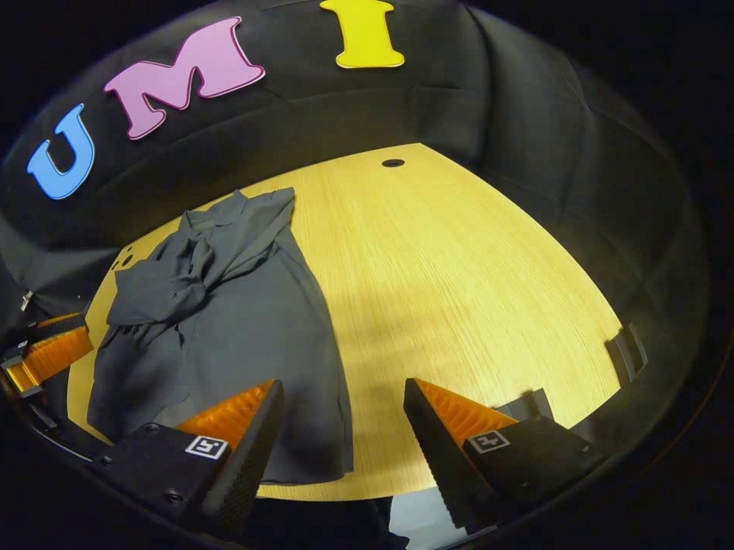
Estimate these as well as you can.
Tell me the distance between point <129, 304> and point <274, 286>. Answer in inches. Digits only. -> 10.9
Need depth of point <388, 402> from the camera. Answer in inches. Digits only. -> 7.6
Find the depth of point <396, 235>. Answer in inches. Digits only. -> 13.7
Estimate how far from the lens point <375, 208> is. Answer in inches. Digits only. -> 16.0
Camera-to-point <261, 104> range, in inches? Digits only. -> 14.8
Please compute the straight-line distance between point <396, 235> and point <148, 228>. Answer in inches. Digits only. -> 30.4
i need the depth for point <148, 228>
Answer in inches. Digits only. -> 21.3
how far away is point <274, 286> from the camera in this shot
Answer in inches. Digits only. -> 12.1
